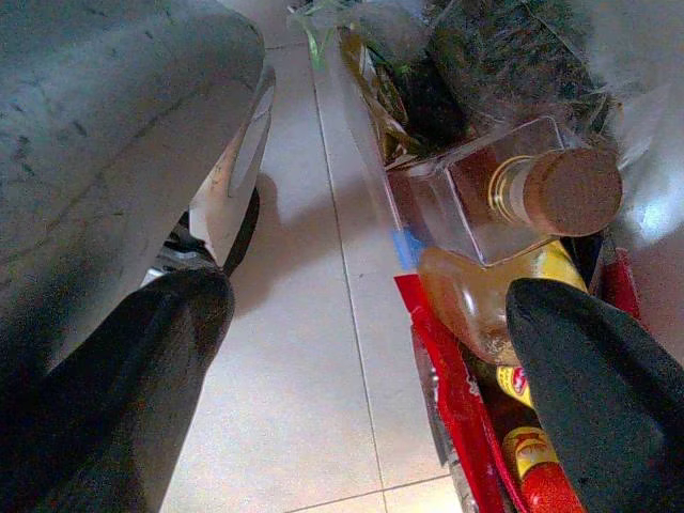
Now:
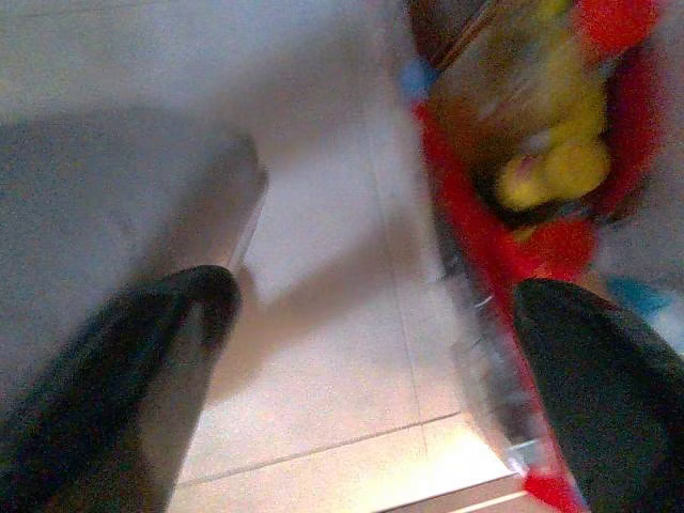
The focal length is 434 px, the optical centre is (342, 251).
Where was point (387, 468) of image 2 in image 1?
out of view
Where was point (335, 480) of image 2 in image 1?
out of view
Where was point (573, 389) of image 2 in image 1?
on the gripper
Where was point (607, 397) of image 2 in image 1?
on the gripper
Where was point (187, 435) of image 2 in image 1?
on the gripper
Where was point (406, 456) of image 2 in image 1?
out of view
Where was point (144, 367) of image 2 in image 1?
on the gripper
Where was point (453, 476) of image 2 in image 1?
out of view
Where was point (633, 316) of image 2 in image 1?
on the gripper
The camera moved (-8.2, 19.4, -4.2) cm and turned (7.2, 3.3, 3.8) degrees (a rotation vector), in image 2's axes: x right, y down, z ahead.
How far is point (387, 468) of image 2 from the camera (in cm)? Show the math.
In image 1: out of view, so can't triangulate
Estimated depth ≈ 58.3 cm
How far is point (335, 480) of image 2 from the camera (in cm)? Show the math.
In image 1: out of view, so can't triangulate
Estimated depth ≈ 57.7 cm
